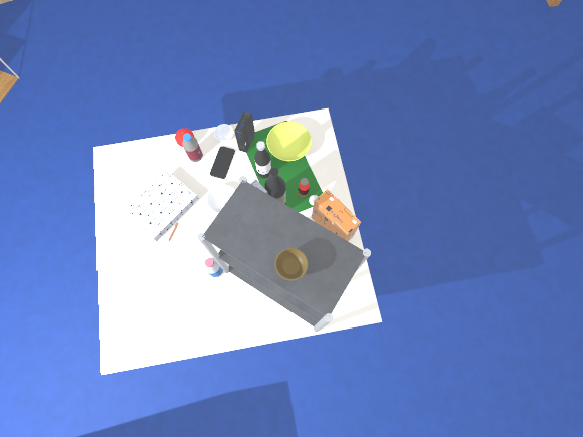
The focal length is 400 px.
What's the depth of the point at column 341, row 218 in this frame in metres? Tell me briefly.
The depth is 1.40 meters.

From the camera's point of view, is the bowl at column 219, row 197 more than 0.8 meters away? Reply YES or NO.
YES.

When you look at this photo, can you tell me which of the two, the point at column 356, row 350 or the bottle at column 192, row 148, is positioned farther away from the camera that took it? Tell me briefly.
My answer is the point at column 356, row 350.

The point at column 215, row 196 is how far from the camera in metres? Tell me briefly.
About 1.63 meters.

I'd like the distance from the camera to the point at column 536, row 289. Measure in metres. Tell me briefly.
Estimated at 2.21 meters.

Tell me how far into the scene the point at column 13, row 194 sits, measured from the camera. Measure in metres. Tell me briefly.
Estimated at 2.36 meters.

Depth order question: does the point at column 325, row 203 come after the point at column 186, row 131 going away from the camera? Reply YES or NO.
NO.

